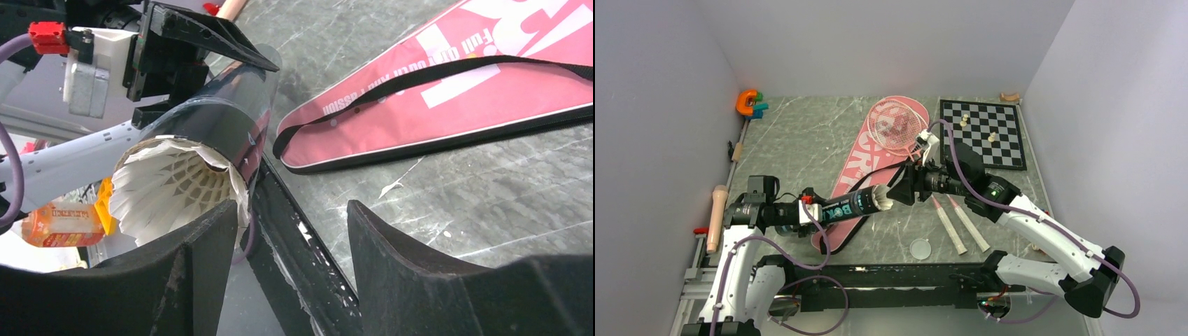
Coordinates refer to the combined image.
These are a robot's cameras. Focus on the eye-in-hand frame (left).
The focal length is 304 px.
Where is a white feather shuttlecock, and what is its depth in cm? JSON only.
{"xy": [171, 184], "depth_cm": 15.5}
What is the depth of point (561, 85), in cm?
30.0
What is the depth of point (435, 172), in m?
0.362
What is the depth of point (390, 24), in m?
0.435
